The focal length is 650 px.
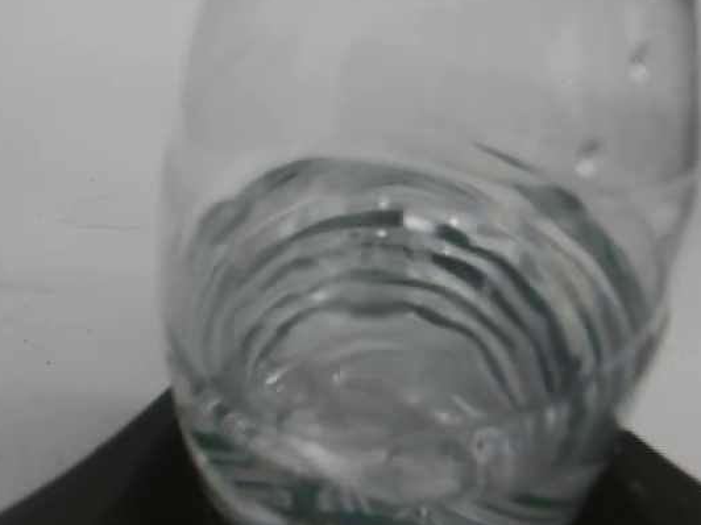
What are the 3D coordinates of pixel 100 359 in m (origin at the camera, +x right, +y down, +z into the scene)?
(-0.076, 0.030, 0.201)

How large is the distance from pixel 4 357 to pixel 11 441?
32 millimetres

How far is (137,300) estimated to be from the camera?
0.220m

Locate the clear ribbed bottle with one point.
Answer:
(426,292)

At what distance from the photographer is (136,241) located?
242 mm

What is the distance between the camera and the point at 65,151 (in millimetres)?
283

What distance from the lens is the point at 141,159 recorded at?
11.08 inches

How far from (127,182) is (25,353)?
0.091 meters

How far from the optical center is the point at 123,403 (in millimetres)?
190

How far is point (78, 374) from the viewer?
0.197 m

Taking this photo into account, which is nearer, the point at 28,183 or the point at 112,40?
the point at 28,183

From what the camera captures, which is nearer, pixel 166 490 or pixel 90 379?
pixel 166 490

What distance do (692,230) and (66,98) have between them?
288 millimetres

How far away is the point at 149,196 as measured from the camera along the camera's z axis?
262mm

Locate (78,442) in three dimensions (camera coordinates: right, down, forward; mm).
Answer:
(-74, 49, 180)

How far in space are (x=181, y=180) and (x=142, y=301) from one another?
72 mm

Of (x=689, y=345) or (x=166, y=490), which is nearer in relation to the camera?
(x=166, y=490)

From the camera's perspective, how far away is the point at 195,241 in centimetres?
23.8
